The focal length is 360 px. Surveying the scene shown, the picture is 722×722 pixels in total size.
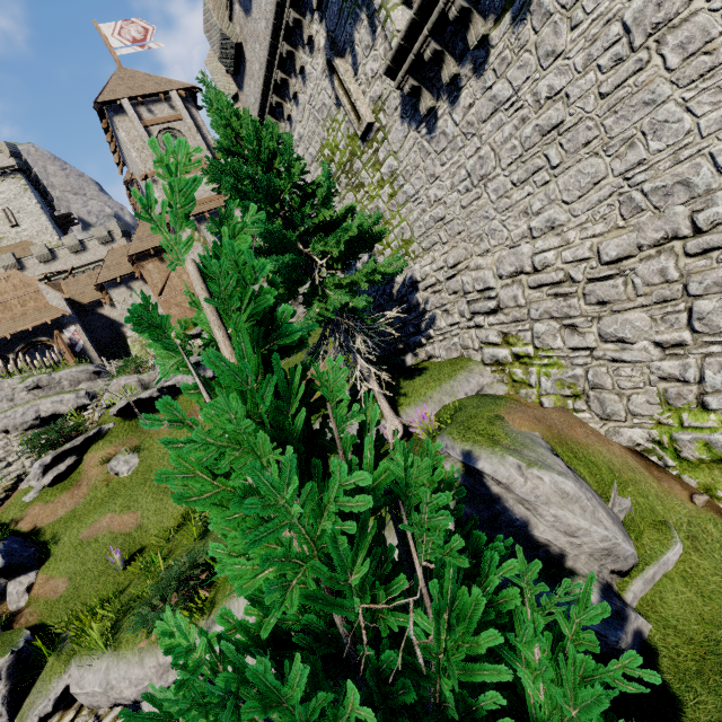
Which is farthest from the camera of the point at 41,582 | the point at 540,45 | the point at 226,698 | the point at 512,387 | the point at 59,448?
the point at 59,448

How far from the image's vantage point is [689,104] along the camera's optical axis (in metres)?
5.12

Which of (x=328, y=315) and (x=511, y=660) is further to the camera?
(x=328, y=315)

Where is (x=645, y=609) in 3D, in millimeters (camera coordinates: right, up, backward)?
(4287, -3744, -5434)

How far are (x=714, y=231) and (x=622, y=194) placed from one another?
1.49 metres

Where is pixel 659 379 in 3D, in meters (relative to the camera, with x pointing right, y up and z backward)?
(5.47, -0.34, -6.62)

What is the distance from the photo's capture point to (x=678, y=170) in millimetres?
5547

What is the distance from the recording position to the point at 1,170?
43.0 meters

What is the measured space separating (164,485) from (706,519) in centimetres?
1540

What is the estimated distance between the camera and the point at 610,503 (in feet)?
19.5

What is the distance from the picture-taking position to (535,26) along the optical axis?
20.1 feet

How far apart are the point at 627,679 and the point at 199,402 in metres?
6.84

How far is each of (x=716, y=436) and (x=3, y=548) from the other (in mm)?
18597

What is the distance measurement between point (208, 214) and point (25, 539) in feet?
70.2

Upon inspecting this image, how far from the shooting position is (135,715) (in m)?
1.03

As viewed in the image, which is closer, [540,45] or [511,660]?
[511,660]

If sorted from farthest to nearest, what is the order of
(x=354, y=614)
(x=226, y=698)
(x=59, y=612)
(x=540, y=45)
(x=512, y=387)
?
1. (x=59, y=612)
2. (x=512, y=387)
3. (x=540, y=45)
4. (x=354, y=614)
5. (x=226, y=698)

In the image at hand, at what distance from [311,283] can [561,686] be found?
999 cm

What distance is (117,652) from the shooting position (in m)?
8.01

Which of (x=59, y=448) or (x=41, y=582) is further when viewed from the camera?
(x=59, y=448)

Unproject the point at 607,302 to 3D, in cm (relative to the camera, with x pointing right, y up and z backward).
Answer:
(464, 109, -679)

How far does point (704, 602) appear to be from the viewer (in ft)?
17.6

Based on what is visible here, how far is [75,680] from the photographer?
8.30m
